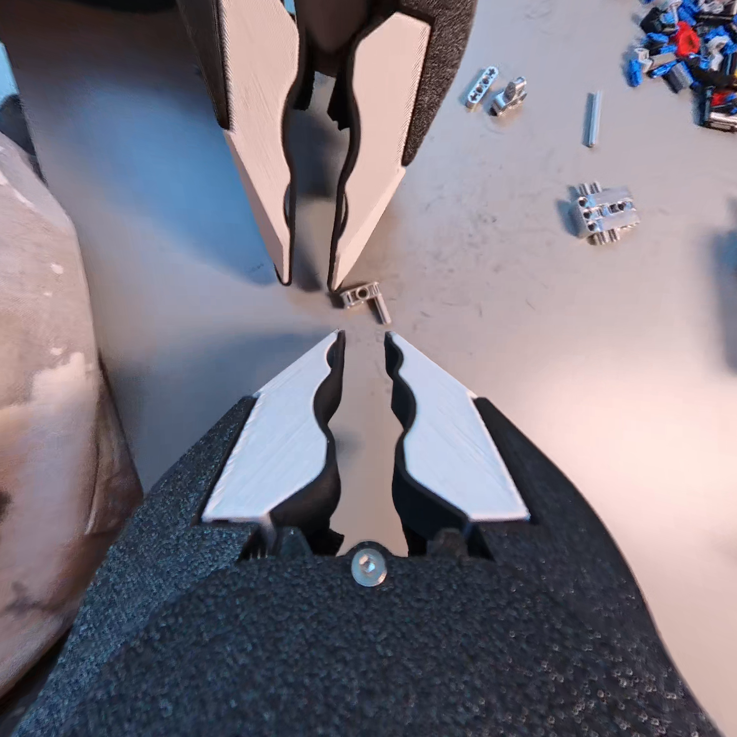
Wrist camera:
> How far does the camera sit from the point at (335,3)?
It's roughly 4.4 inches from the lens.
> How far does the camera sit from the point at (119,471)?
It's roughly 6.0 inches from the lens.
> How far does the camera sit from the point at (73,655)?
It's roughly 1.8 inches from the lens.
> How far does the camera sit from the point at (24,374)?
It's roughly 4.8 inches from the lens.
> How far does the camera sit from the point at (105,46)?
It's roughly 7.0 inches from the lens.
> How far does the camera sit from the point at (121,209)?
It's roughly 6.6 inches from the lens.
